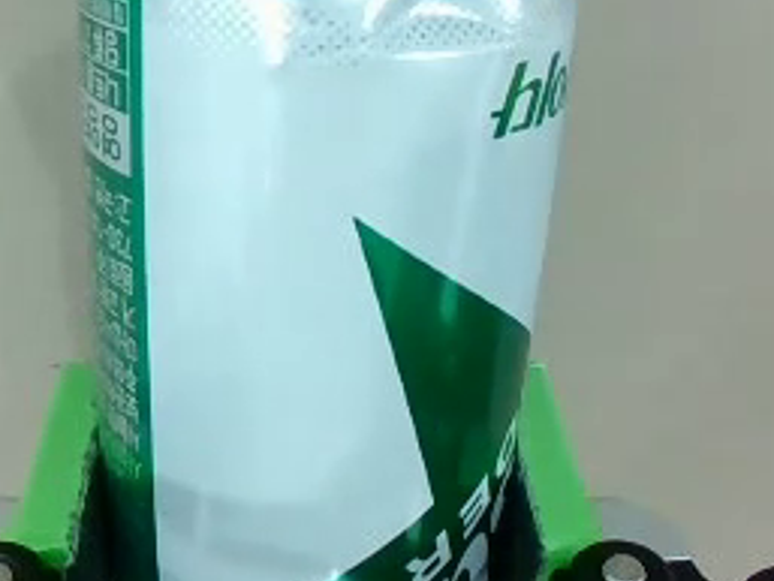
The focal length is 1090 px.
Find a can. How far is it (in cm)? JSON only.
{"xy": [329, 52], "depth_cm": 9.4}
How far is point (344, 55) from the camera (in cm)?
9.4
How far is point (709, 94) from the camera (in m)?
0.19
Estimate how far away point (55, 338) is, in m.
0.19
